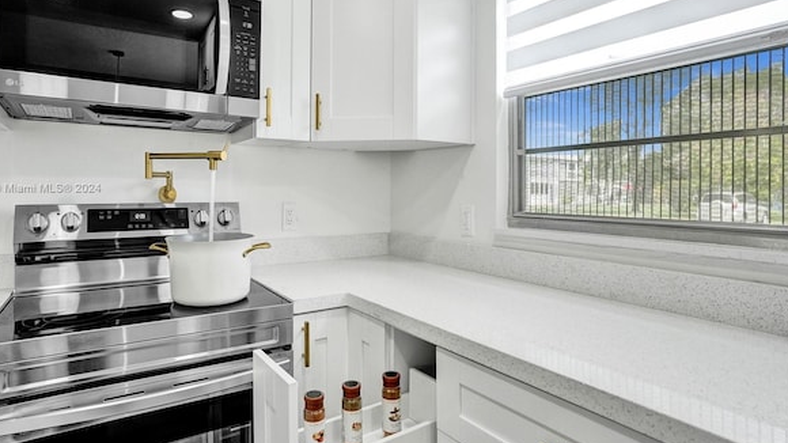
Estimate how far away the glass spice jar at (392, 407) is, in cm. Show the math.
Edges: (391, 370), (392, 434)
Physical size ≈ 16.3 cm
Size in the image = sqrt((392 - 391)^2 + (434 - 370)^2) = 64 px
Focal length ≈ 470 px
Depth = focal length * physical size / size in the image = 470 * 16.3 / 64 = 119.7 cm
